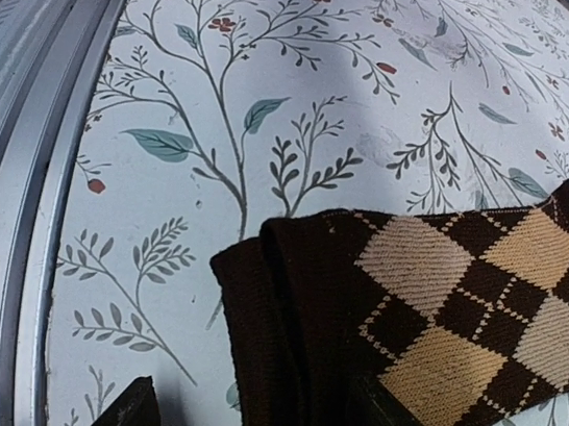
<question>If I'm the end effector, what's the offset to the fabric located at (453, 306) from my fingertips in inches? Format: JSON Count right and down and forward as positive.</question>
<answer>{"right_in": 2.6, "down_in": -0.6, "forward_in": 0.6}</answer>
